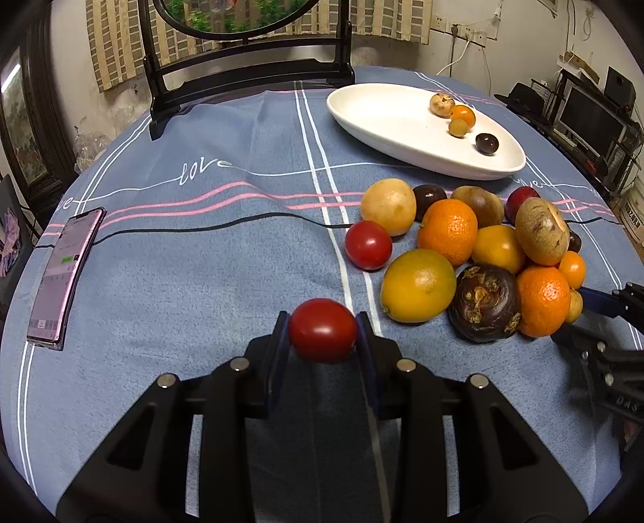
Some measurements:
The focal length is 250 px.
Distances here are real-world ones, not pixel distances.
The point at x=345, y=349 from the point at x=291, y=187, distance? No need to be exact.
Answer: 6 inches.
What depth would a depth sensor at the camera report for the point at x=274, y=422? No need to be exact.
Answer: 4 inches.
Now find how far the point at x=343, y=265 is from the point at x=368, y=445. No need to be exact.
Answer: 4 inches.
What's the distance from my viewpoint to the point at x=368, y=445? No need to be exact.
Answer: 4 inches.
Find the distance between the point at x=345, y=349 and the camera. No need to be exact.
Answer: 4 inches.
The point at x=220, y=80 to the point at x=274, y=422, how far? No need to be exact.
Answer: 19 inches.
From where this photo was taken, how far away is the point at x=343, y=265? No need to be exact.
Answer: 6 inches.
